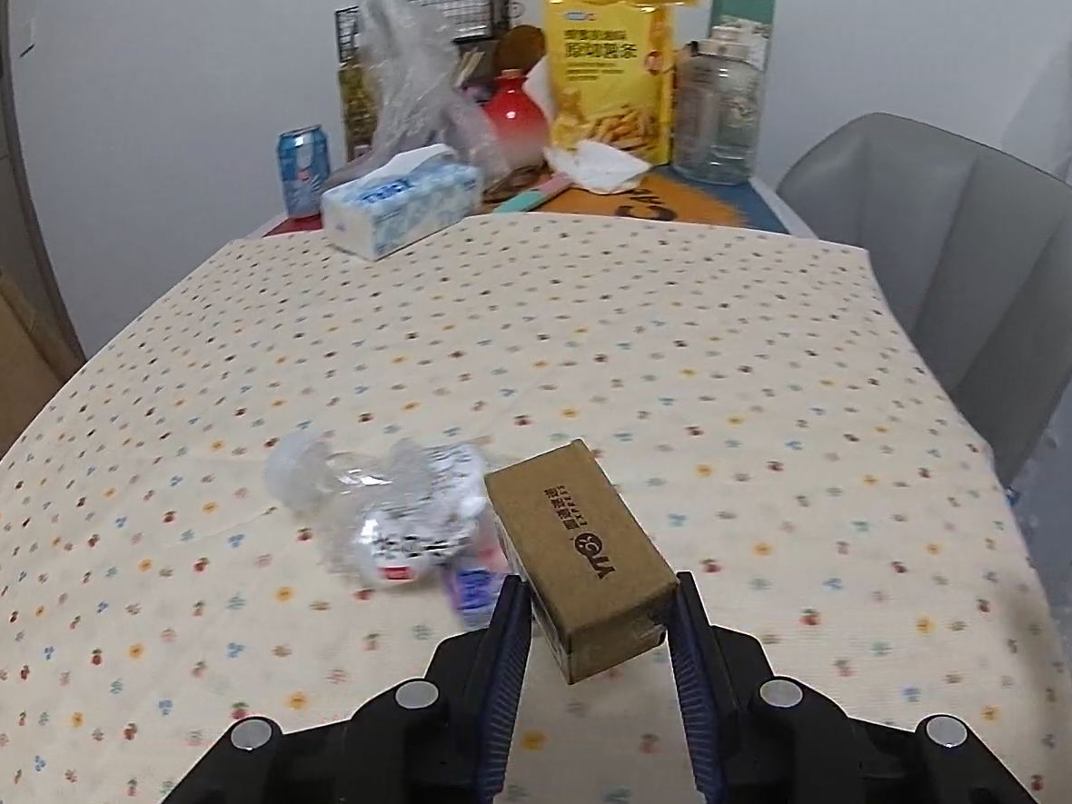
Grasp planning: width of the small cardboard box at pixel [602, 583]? 0.026 metres
